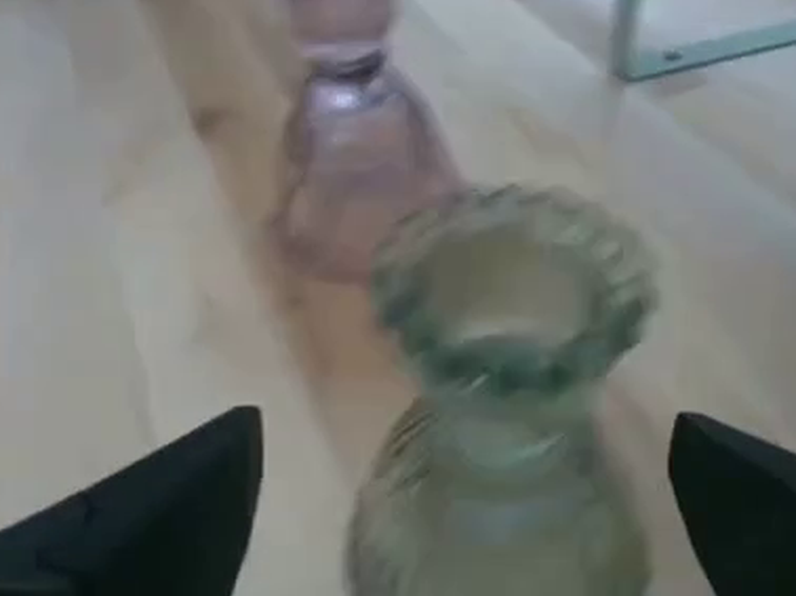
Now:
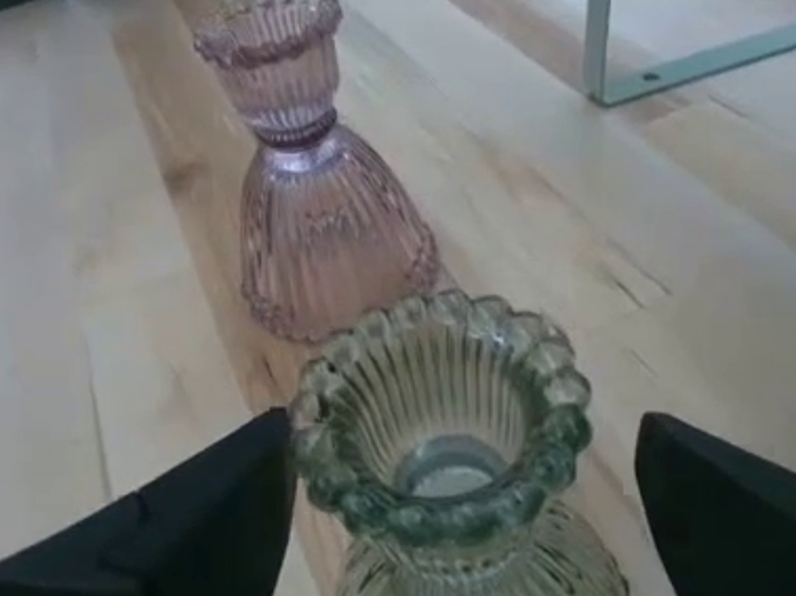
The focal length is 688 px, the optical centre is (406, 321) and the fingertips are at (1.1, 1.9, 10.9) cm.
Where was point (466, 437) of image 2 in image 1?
[528, 334]
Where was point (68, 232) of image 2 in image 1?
[94, 162]
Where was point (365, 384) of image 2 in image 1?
[436, 265]
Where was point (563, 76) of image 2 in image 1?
[588, 52]
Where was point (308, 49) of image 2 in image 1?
out of view
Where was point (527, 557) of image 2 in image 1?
[565, 449]
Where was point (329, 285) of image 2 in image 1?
[362, 228]
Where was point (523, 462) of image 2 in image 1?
[585, 334]
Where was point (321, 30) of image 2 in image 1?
out of view
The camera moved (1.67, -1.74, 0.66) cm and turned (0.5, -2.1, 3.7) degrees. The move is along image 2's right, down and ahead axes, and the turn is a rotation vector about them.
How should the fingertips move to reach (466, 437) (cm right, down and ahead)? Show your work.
Match in image 1: (528, 334)
Lens distortion: small
Without the rotation = (528, 334) rotated by (-0.5, 2.1, -3.7) degrees = (555, 331)
Shift in y = 331 - 437 = -106 px
Pixels from centre = 331 - 321 = 10 px
Depth = (focal length · move down - pixels from centre · move ahead) / shift = (688 · (-1.74) - 10 · 0.66) / (-106) = (-1197.12 - 6.6) / (-106) = -1203.72 / (-106) = 11.4 cm
Right of the camera = (x - centre x) · depth / focal length = (466 - 406) · 11.4 / 688 = 1.0 cm
Down from the camera = (y - centre y) · depth / focal length = (437 - 321) · 11.4 / 688 = 1.9 cm
Offset = (right, down, depth) - fingertips = (1.0, 1.9, 11.4) - (1.1, 1.9, 10.9) = (-0.1, 0.0, 0.5) cm
Would closing now pinch that exact spot? yes
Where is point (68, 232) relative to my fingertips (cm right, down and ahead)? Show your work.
Match in image 1: (94, 162)
Lens distortion: small
Without the rotation = (94, 162) rotated by (-0.5, 2.1, -3.7) degrees = (115, 190)
Shift in x = 115 - 68 = 47 px
Pixels from centre = 115 - 406 = -291 px
Depth = (focal length · move right - pixels from centre · move ahead) / shift = (688 · 1.67 - (-291) · 0.66) / 47 = (1148.96 - (-192.06)) / 47 = 1341.02 / 47 = 28.5 cm
Right of the camera = (x - centre x) · depth / focal length = (68 - 406) · 28.5 / 688 = -14.0 cm
Down from the camera = (y - centre y) · depth / focal length = (232 - 321) · 28.5 / 688 = -3.7 cm
Offset = (right, down, depth) - fingertips = (-14.0, -3.7, 28.5) - (1.1, 1.9, 10.9) = (-15.1, -5.6, 17.6) cm
Would closing now pinch that exact spot? no
